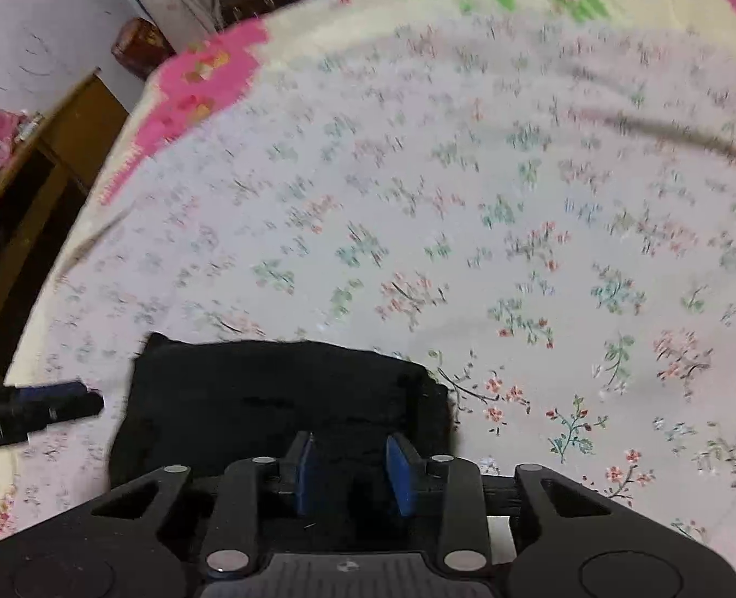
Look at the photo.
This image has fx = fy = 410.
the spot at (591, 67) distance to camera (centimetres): 37
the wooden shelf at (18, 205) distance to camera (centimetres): 75
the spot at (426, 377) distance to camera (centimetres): 20
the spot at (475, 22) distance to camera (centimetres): 45
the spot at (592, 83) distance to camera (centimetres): 37
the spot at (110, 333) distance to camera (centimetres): 39
